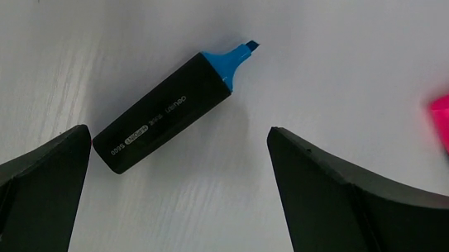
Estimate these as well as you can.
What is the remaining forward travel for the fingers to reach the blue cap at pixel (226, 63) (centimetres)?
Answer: 3.7 centimetres in the pointing direction.
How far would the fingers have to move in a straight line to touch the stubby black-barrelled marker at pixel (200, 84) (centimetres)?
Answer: approx 2.9 centimetres
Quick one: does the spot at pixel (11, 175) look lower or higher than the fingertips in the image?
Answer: In the image, the spot at pixel (11, 175) appears lower than the fingertips.
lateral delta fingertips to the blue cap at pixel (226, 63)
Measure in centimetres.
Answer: Just about 2.2 centimetres to the right.
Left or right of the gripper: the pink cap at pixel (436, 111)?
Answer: Should be right.
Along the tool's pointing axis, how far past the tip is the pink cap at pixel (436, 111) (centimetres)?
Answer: The pink cap at pixel (436, 111) is 3.2 centimetres ahead.
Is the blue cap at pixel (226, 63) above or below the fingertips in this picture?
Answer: In the picture, the blue cap at pixel (226, 63) is above the fingertips.
